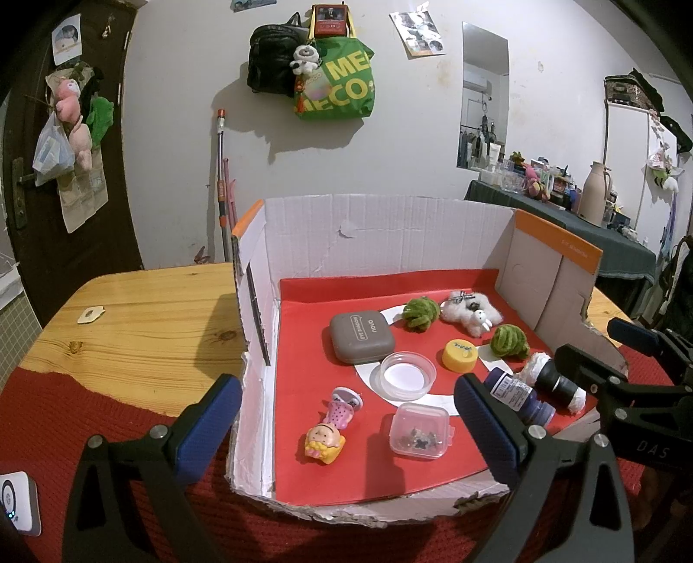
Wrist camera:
Q1. hey, quick one: which side does the purple bottle need to scoot toward to be centred horizontally in the picture?
A1. left

Q2. hey, quick one: if someone slid the open cardboard box @ (381, 225) over to the black-and-white roll, would it be getting closer to the camera or farther from it?
A2. closer

Q3. Is the grey case @ (362, 338) less than 9.7 cm wide from edge to edge?
A3. Yes

Q4. If the open cardboard box @ (381, 225) stays put, which way does the black-and-white roll go to reach it, right or left?
A4. left

Q5. one word, left or right: which side of the grey case @ (362, 338) is the black-and-white roll on in the picture?
A5. right

Q6. From where the camera sits, is the white fluffy toy closer or farther than the purple bottle?
A6. farther

Q7. To get the grey case @ (362, 338) over to the white fluffy toy, would it have to go right or left in the image?
A7. right

Q8. For moving the open cardboard box @ (381, 225) to the yellow cap @ (461, 354), state the direction in the image: up or down.
A8. down

